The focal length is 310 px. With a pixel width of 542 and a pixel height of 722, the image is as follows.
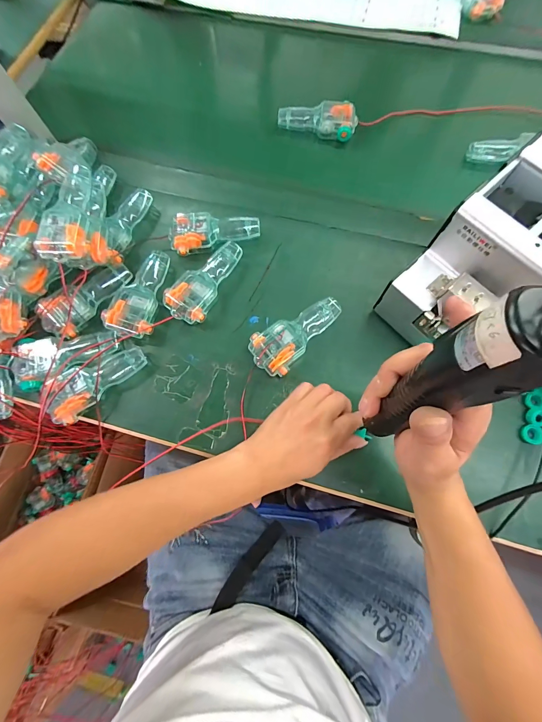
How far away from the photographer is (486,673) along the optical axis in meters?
0.232

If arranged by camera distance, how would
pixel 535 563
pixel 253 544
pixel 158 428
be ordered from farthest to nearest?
1. pixel 535 563
2. pixel 253 544
3. pixel 158 428

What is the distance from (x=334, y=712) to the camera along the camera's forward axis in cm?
31.6

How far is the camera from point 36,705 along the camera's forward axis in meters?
0.654

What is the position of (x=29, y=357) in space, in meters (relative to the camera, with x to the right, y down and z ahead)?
(-0.291, -0.004, 0.369)

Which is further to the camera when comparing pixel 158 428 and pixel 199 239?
pixel 199 239

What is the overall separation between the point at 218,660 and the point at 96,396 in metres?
0.308

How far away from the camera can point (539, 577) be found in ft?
2.805

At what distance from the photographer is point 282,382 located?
0.379 meters

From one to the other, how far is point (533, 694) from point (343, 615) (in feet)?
0.830

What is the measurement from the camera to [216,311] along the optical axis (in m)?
0.412

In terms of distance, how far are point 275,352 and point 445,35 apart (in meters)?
0.689

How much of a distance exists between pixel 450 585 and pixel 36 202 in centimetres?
62.5

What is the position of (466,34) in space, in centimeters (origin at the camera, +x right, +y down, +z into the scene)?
(37.7, -63.2, 59.2)

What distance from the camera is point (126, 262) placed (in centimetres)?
44.1

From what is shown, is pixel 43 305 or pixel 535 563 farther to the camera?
pixel 535 563

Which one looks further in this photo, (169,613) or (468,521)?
(169,613)

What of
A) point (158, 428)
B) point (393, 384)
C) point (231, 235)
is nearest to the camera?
point (393, 384)

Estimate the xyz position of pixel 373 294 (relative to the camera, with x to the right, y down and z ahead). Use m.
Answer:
(0.137, -0.088, 0.410)

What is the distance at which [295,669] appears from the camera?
32.1 centimetres

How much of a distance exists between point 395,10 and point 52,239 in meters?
0.769

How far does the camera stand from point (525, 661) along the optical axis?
8.73 inches

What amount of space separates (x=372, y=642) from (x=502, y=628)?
258 millimetres
